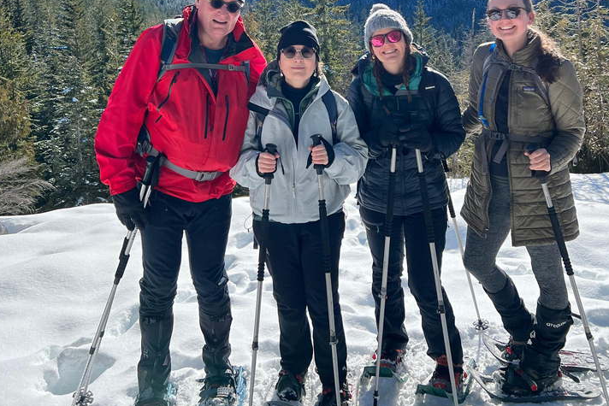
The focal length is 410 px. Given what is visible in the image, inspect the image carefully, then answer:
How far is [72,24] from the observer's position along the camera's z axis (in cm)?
3420

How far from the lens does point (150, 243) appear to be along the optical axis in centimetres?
271

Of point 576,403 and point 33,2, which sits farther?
point 33,2

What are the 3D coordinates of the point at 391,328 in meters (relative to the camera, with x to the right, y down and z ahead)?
(0.68, 0.99, 3.25)

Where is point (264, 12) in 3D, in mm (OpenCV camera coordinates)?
(-3535, -16955, 36309)

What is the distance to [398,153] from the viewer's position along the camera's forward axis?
2.81m

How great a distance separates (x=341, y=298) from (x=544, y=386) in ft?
6.50

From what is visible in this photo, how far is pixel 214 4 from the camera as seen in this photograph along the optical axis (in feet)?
8.54

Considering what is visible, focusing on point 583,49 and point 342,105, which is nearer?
point 342,105

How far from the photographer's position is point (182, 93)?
2.54 meters

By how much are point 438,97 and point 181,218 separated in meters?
1.92

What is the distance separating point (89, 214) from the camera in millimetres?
7416

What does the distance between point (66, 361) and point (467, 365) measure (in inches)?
127

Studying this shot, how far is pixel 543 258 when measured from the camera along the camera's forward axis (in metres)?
2.74

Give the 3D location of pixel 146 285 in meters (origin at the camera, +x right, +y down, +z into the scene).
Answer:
(-1.06, 0.55, 2.77)

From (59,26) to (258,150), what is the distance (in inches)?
1971

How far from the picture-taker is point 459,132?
9.16ft

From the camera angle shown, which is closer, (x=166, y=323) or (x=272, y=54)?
(x=166, y=323)

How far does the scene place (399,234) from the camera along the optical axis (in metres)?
2.96

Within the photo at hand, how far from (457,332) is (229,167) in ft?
6.53

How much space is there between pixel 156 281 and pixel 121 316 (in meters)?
1.64

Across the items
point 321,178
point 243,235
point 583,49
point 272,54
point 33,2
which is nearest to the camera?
point 321,178

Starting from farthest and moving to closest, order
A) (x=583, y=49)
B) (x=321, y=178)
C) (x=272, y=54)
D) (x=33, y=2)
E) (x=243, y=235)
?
(x=33, y=2), (x=272, y=54), (x=583, y=49), (x=243, y=235), (x=321, y=178)
